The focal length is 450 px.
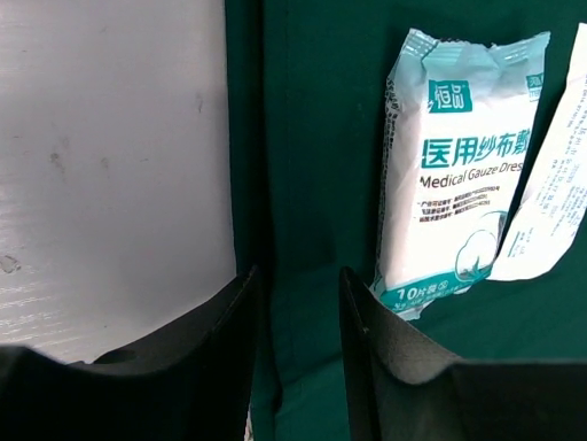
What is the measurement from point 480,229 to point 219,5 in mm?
111

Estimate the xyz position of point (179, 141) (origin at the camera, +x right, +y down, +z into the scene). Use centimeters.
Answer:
(-3.1, -2.1, 12.3)

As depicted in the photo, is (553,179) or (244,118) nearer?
(244,118)

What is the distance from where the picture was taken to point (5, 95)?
102 millimetres

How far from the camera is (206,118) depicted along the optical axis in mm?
123

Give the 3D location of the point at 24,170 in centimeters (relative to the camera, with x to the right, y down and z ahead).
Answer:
(-6.5, -1.2, 11.1)

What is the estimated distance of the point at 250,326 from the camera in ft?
0.43

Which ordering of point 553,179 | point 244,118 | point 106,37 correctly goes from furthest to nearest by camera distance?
point 553,179
point 244,118
point 106,37

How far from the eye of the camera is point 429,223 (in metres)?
0.14

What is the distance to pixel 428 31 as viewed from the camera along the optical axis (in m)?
0.14

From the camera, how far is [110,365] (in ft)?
0.22

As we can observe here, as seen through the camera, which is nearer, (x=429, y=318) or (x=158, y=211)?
(x=158, y=211)

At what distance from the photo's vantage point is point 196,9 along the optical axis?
0.359 feet

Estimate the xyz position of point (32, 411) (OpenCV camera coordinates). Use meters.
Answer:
(-0.023, 0.017, 0.040)

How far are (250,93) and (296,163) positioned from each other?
0.03 m

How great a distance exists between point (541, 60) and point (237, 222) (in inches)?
4.35

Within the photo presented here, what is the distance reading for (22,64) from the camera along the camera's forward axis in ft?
0.33

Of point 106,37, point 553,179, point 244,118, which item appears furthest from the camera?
point 553,179

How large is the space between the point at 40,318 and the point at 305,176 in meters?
0.09

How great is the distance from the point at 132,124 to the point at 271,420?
0.428ft

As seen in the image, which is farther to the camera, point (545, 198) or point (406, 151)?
point (545, 198)

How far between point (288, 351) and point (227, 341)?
0.238 feet

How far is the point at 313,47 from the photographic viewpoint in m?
0.12
